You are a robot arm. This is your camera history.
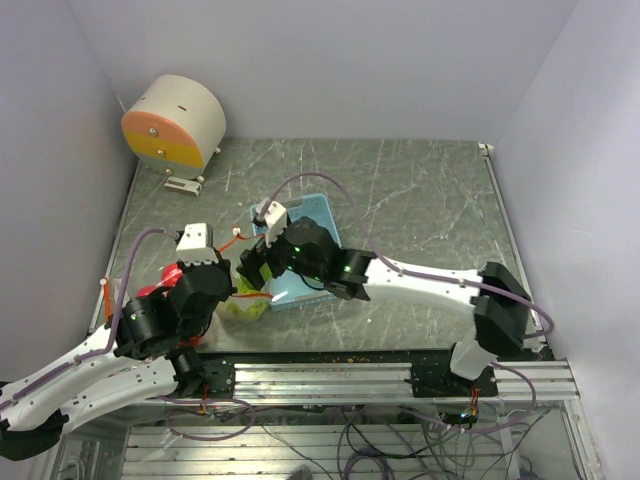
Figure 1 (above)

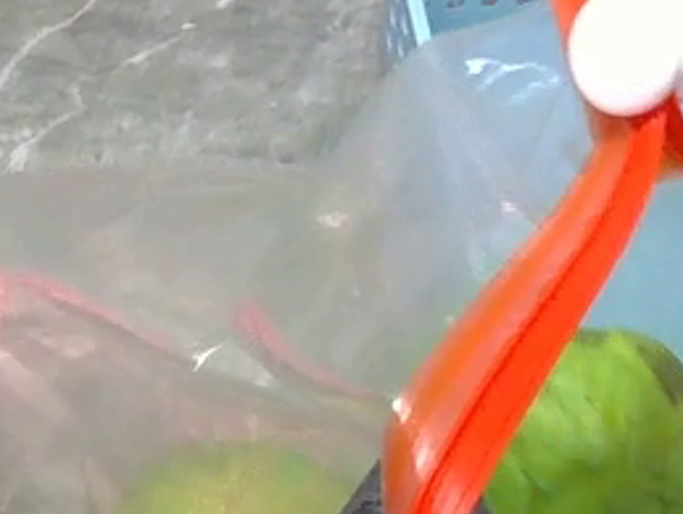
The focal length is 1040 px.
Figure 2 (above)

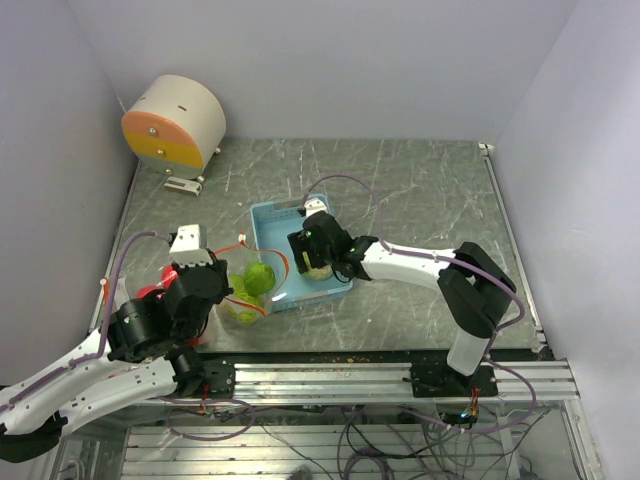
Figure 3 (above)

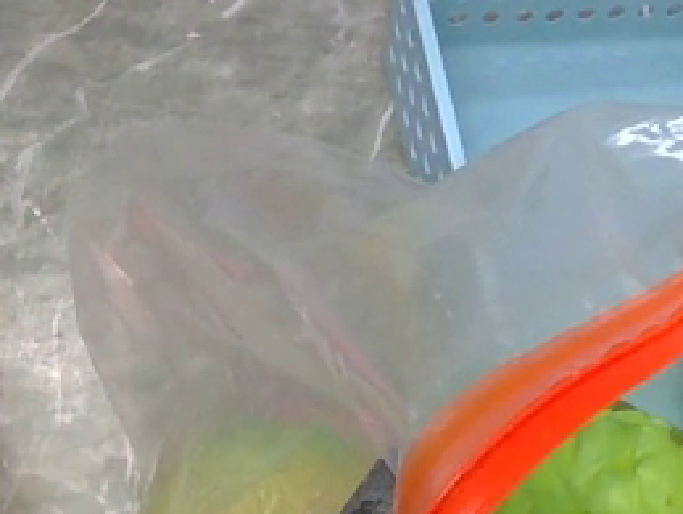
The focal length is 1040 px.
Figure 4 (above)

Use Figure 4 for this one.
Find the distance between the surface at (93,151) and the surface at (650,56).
about 24.9 cm
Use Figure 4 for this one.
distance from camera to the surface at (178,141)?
about 41.4 cm
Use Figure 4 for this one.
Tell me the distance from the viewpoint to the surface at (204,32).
about 44.5 cm
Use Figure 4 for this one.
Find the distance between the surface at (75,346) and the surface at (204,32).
about 14.5 cm
